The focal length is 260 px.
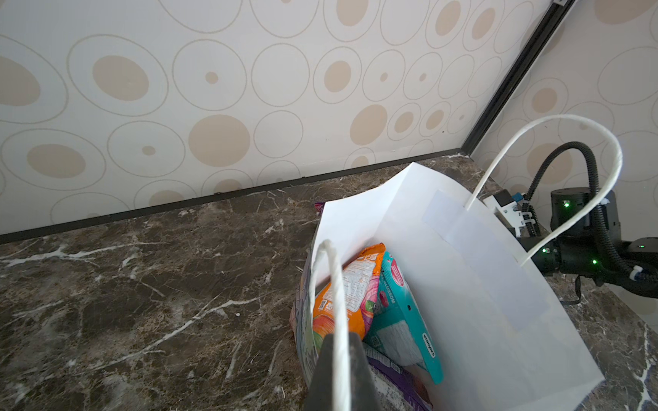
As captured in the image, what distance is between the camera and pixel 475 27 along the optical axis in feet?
1.76

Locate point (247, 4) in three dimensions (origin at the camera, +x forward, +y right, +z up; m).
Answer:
(0.353, -0.111, 0.261)

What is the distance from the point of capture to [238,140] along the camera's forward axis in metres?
0.50

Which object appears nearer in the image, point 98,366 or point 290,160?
point 98,366

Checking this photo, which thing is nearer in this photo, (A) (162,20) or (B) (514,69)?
(A) (162,20)

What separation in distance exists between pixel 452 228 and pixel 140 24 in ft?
1.42

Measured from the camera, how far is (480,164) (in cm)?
84.2

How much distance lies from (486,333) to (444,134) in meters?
0.66

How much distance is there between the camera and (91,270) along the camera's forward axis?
0.40 metres

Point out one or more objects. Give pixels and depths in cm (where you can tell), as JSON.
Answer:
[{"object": "teal-white pouch", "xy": [401, 328], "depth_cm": 29.2}, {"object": "purple pouch", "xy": [409, 404], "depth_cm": 26.6}, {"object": "orange pouch", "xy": [350, 289]}]

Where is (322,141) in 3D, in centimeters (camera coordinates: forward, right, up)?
(59.0, -1.3, 14.0)

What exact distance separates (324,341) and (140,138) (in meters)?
0.47

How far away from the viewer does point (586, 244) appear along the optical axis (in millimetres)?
354

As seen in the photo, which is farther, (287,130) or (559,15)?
(559,15)

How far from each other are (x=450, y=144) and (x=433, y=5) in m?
0.45

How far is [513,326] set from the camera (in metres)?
0.20

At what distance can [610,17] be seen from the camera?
0.51 m

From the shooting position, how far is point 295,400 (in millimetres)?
339
